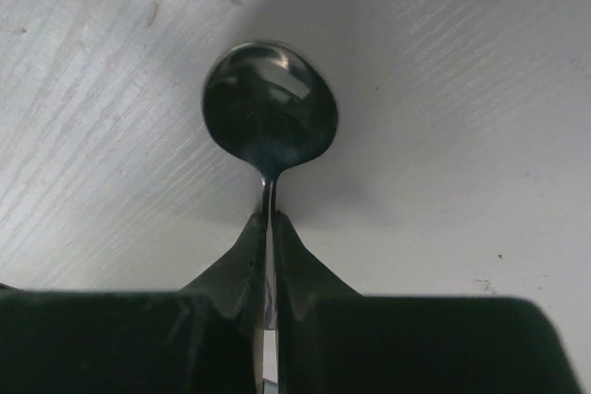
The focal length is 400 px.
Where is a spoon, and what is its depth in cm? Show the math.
Position in the image: (268, 106)
Endpoints: (224, 149), (325, 83)
Apparent size = sqrt((325 - 224)^2 + (149 - 83)^2) = 121 px
Physical size: about 3.6 cm
Depth = focal length * physical size / apparent size = 400 * 3.6 / 121 = 11.9 cm
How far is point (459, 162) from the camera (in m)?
0.128
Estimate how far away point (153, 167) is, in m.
0.135
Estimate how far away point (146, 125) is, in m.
0.122
